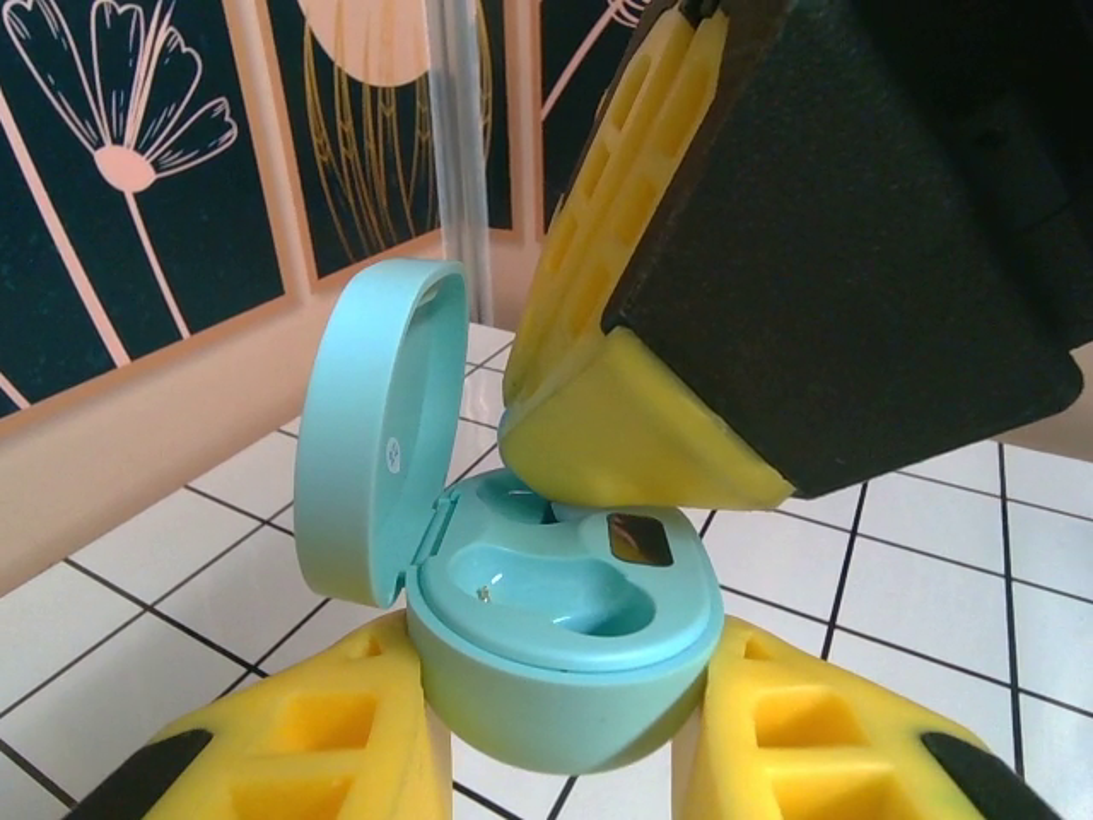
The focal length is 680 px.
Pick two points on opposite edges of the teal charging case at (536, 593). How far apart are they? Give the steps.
True size ≈ 5.7 cm
Endpoints: (319, 352), (668, 739)
Size in pixels = √((668 − 319)² + (739 − 352)²) = 521 px
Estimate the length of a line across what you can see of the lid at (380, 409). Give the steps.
True size ≈ 4.1 cm
Endpoints: (349, 598), (406, 261)
Size in pixels = √((406 − 349)² + (598 − 261)²) = 342 px
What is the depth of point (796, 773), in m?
0.060
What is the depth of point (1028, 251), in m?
0.065
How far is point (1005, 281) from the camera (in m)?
0.066
